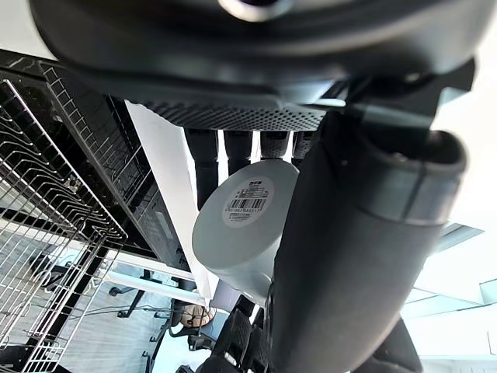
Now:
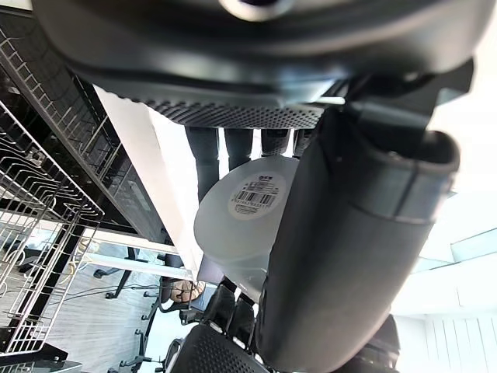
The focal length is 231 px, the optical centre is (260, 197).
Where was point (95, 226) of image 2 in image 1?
[118, 248]
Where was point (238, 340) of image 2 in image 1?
out of view
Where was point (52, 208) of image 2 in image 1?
[81, 231]
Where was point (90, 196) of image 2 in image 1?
[116, 219]
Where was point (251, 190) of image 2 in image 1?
moved
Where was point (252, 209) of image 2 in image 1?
moved
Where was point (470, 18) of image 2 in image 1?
on the gripper
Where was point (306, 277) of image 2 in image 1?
on the gripper
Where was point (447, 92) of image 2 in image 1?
on the gripper
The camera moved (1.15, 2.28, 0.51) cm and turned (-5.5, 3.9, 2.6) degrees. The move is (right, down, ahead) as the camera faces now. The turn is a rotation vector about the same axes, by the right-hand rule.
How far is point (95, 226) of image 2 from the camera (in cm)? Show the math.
Same point in image 1: (118, 248)
Lens distortion: small
Without the rotation = (118, 248) rotated by (5.5, -3.9, -2.6) degrees = (100, 234)
Shift in y = 234 - 226 = 8 px, too small to triangulate
Depth ≈ 66.1 cm
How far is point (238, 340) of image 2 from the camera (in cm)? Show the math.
Same point in image 1: out of view, so can't triangulate
Depth ≈ 17.1 cm
